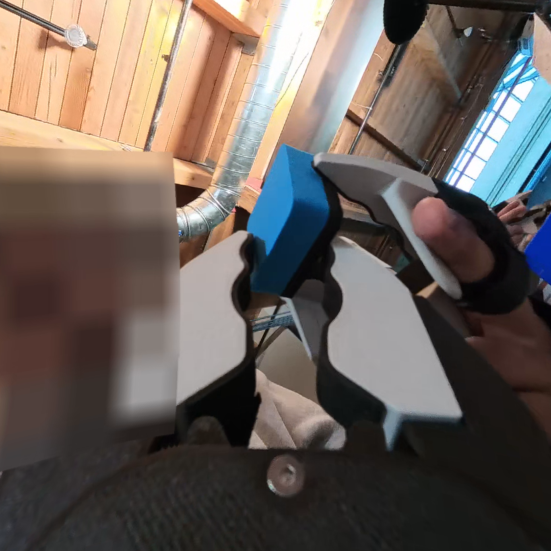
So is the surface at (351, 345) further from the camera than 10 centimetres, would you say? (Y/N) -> N.
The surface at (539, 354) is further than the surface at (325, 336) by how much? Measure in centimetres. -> 5
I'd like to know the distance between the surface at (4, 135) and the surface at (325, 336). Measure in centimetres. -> 225
